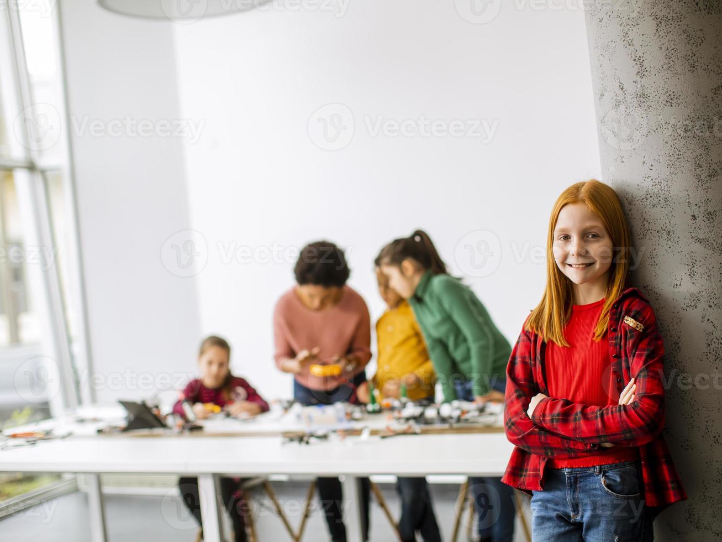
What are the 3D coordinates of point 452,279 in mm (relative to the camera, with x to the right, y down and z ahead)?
(487, 46, 3617)

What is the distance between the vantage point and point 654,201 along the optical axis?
1.86 meters

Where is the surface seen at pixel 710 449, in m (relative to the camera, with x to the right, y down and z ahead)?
(0.95, 0.48, 1.85)

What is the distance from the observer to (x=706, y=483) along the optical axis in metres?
1.85

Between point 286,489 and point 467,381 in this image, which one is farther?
point 286,489

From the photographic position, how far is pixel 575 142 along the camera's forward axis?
15.3ft

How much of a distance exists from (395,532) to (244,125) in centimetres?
339

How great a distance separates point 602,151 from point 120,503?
16.1 feet

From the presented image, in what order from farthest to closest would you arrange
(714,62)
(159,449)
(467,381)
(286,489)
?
(286,489)
(467,381)
(159,449)
(714,62)

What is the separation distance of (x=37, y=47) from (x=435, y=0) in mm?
3260

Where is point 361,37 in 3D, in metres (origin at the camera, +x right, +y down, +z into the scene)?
(0.00, -1.80, 5.22)

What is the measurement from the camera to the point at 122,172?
18.5 ft

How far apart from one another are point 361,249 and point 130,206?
6.62ft

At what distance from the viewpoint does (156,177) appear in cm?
563

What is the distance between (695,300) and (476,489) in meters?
2.07

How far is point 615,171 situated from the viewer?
1.95 meters

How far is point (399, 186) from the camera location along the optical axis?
5.14m

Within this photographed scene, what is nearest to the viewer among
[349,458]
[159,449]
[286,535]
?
[349,458]

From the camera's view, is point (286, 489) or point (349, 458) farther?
point (286, 489)

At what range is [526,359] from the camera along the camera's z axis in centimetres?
200

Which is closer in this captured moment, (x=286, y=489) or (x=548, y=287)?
(x=548, y=287)

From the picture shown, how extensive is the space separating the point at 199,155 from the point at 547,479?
446 cm

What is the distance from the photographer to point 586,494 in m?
1.85
